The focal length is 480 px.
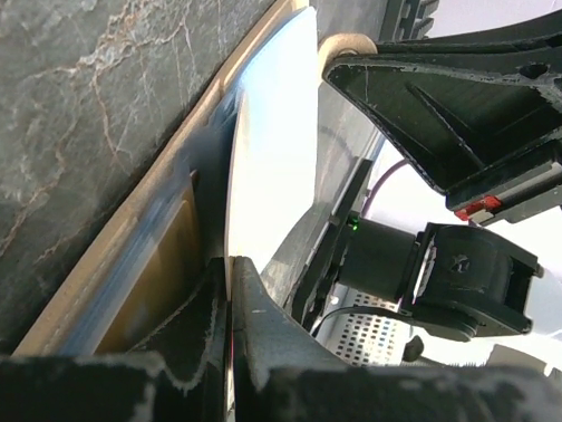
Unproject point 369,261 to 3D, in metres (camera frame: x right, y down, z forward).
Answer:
(0.072, 0.042, 0.407)

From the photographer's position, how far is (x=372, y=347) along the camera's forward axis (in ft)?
2.431

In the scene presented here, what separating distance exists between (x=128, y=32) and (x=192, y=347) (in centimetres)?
5.6

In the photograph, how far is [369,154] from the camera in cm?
52.7

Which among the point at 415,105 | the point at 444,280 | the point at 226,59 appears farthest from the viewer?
the point at 444,280

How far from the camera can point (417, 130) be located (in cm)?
22.6

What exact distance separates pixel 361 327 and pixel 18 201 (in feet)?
2.424

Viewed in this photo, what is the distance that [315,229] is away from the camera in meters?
0.347

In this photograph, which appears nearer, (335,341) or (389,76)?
(389,76)

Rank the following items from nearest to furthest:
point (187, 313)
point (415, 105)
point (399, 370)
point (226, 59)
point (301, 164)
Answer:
point (399, 370)
point (187, 313)
point (226, 59)
point (301, 164)
point (415, 105)

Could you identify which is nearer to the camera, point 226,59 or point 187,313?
point 187,313

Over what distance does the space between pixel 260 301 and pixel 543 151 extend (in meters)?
0.149

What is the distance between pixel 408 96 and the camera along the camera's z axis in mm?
216

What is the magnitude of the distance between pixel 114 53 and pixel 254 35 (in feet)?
0.198

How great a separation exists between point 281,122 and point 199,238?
56 mm

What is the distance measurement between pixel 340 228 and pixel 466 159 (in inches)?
7.69

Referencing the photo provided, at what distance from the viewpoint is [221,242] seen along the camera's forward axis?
0.486 ft

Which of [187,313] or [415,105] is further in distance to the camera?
[415,105]

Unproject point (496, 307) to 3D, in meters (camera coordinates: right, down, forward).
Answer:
(0.156, 0.070, 0.367)

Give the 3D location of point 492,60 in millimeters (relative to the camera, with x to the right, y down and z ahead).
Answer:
(83, -60, 198)

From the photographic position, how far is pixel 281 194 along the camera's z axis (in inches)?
7.47

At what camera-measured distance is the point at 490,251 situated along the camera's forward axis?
15.04 inches

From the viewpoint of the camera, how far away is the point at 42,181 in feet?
0.245
